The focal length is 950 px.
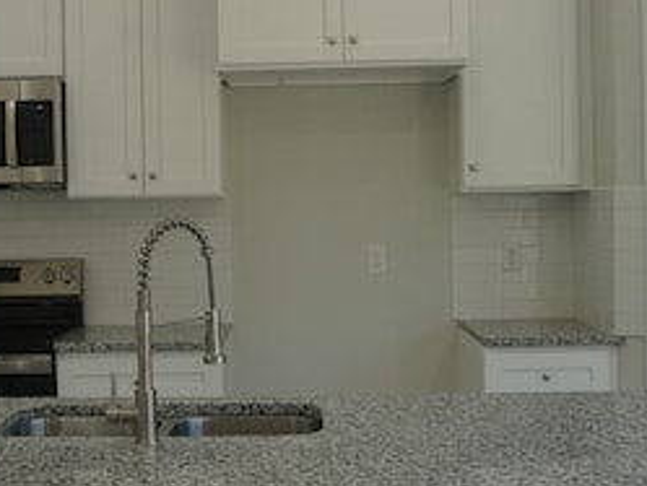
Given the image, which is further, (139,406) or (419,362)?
(419,362)

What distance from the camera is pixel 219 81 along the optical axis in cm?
357

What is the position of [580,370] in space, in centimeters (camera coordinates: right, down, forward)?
(90, 45, 341)

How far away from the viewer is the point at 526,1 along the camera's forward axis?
11.7 ft

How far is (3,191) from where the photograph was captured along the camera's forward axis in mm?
3754

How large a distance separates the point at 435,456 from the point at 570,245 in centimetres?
239

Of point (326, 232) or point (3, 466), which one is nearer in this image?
point (3, 466)

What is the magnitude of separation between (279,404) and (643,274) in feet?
5.65

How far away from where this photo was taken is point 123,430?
2076mm

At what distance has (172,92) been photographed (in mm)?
3545

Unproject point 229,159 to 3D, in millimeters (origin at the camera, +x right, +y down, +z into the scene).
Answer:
(-394, -347, 3924)

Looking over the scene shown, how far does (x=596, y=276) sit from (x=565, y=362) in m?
0.39

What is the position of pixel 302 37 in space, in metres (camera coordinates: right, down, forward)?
(-0.08, -0.74, 3.40)

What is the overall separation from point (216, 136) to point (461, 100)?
3.05 feet

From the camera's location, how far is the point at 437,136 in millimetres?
3928

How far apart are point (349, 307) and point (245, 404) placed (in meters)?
1.83

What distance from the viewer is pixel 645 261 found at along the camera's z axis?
3.37 metres

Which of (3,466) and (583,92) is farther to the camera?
(583,92)

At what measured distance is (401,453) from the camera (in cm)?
173

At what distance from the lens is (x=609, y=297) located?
3459 millimetres

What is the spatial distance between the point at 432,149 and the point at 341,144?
1.22 ft
